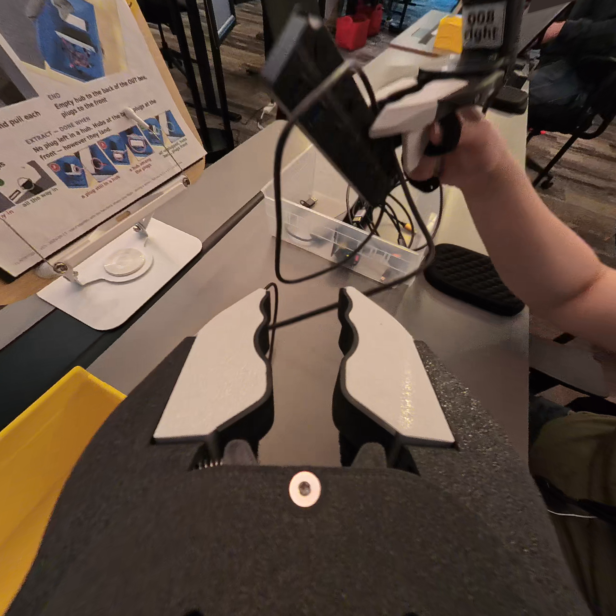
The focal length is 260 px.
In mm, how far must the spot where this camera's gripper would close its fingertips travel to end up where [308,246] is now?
370

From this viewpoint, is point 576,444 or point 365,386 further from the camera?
point 576,444

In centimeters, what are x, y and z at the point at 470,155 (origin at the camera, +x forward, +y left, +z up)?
(26.4, -16.7, 15.6)

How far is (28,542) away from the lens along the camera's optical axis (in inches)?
10.04

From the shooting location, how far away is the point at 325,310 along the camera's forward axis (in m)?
0.424

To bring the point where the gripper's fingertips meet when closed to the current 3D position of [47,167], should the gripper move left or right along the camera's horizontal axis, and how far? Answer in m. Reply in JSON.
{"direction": "left", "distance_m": 0.260}

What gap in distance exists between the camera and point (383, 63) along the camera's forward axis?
4.281 feet

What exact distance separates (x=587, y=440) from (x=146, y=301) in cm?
70.4

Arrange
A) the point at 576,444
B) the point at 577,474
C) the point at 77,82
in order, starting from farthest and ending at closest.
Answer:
the point at 576,444 > the point at 577,474 > the point at 77,82

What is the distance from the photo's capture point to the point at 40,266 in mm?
265

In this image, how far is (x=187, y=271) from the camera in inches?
18.23

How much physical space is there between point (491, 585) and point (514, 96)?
1.633m

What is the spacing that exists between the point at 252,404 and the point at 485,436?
59mm

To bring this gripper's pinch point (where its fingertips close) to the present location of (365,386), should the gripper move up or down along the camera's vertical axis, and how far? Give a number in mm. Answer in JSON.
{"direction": "down", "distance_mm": 31}

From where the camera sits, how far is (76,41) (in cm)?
26.0

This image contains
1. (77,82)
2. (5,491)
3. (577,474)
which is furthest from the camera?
(577,474)

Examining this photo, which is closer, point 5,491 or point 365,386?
point 365,386

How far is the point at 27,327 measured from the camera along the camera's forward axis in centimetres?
37.5

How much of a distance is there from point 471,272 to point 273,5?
128.6cm

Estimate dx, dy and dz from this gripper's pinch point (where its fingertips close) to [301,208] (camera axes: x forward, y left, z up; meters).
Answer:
(0.279, 0.009, 0.155)

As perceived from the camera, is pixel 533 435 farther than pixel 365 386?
Yes

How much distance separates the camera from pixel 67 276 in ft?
1.290

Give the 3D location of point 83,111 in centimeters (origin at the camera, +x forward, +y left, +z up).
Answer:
(27.4, 23.8, 20.8)

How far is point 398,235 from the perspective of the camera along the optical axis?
51.4cm

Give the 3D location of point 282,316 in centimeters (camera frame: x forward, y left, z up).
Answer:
(42.4, 4.2, -1.4)

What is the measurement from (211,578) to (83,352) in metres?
0.443

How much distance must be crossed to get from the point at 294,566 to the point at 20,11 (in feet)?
1.420
